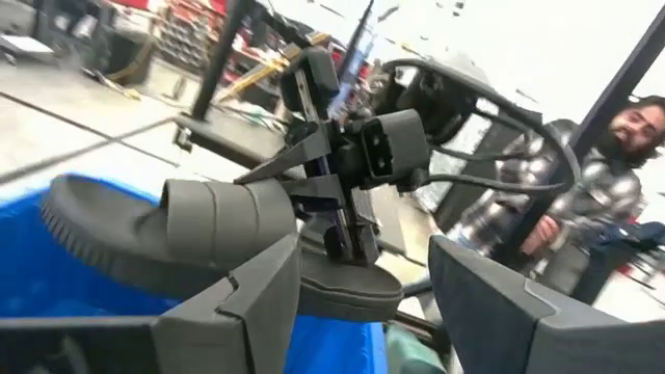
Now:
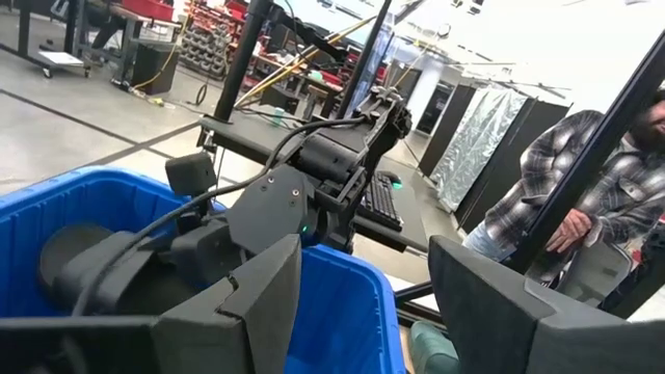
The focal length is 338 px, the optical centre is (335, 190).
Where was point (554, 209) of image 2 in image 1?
[527, 217]
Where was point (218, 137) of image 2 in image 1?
[194, 136]
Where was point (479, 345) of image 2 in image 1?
on the gripper
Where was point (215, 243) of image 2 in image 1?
moved
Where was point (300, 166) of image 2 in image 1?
moved
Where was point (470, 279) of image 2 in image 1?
on the gripper
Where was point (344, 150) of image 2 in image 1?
moved
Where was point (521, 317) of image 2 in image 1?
on the gripper
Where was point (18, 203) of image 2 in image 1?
out of view
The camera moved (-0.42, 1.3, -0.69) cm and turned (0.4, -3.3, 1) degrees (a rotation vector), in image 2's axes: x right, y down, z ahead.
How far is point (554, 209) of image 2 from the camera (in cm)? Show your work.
Same point in image 1: (527, 217)
Lens distortion: small
With the camera's turn undone = (527, 217) rotated by (-0.4, 3.3, -1) degrees = (554, 217)
Parallax in y = 217 - 209 = 8 px, too small to triangulate
Estimated depth ~ 60.6 cm
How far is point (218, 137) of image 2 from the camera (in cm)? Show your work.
Same point in image 1: (194, 136)
Lens distortion: small
With the camera's turn undone = (194, 136) rotated by (-0.4, 3.3, -1) degrees = (216, 142)
Parallax in y = 142 - 137 = 5 px, too small to triangulate
Estimated depth ~ 98.9 cm
